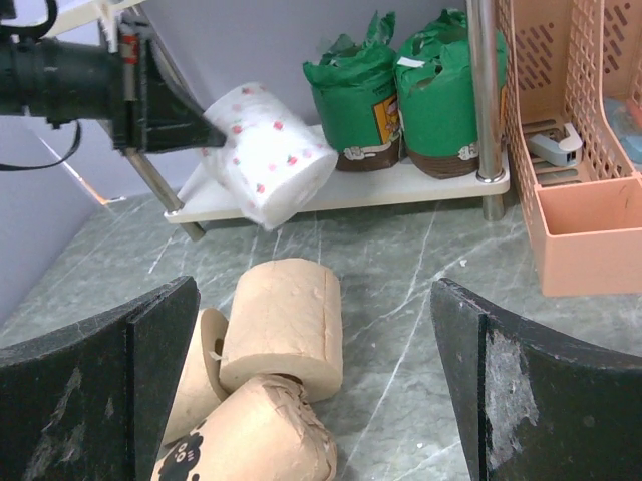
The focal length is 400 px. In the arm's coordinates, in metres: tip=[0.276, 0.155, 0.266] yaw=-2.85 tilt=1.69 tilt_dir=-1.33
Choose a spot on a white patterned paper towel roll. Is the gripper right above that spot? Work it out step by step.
White patterned paper towel roll: at (275, 162)
Spot straight below the gripper: (433, 477)
Gap right in the image ≈ -0.075 m
Gap up in the image ≈ 0.225 m
Image right, in the arm's axes = (cos(yaw), sin(yaw)) = (cos(-2.85), sin(-2.85)) = (-0.958, -0.287)
Image up, in the arm's axes = (-sin(yaw), cos(yaw)) = (0.287, -0.958)
Move = gap right × image right + gap up × image up = -0.075 × (-0.958, -0.287) + 0.225 × (0.287, -0.958) = (0.136, -0.194) m
Target = tip + move = (0.276, 0.155) + (0.136, -0.194) = (0.412, -0.039) m
Distance to move = √(0.136² + (-0.194)²) = 0.237 m
Lined up (within 0.02 m)? 0.237 ≥ 0.02, so no
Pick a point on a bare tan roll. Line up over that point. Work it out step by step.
Bare tan roll: at (264, 435)
Spot straight below the gripper: (433, 477)
Gap right in the image ≈ -0.102 m
Gap up in the image ≈ 0.010 m
Image right, in the arm's axes = (cos(yaw), sin(yaw)) = (cos(-2.85), sin(-2.85)) = (-0.958, -0.287)
Image up, in the arm's axes = (-sin(yaw), cos(yaw)) = (0.287, -0.958)
Move = gap right × image right + gap up × image up = -0.102 × (-0.958, -0.287) + 0.010 × (0.287, -0.958) = (0.101, 0.020) m
Target = tip + move = (0.276, 0.155) + (0.101, 0.020) = (0.377, 0.175) m
Distance to move = √(0.101² + 0.020²) = 0.103 m
Lined up already (within 0.02 m)? 0.103 ≥ 0.02, so no
